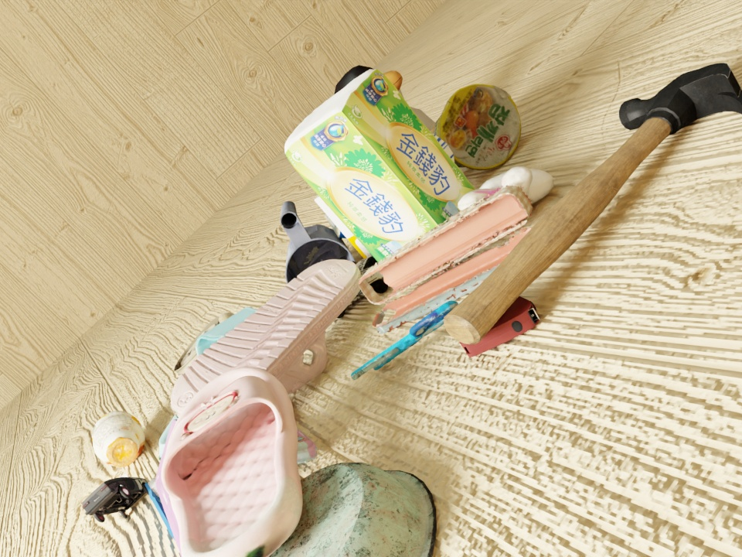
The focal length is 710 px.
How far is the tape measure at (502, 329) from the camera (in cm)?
52.3
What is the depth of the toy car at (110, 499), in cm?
73.3
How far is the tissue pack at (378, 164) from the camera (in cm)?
71.8
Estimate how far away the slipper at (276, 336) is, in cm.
70.0
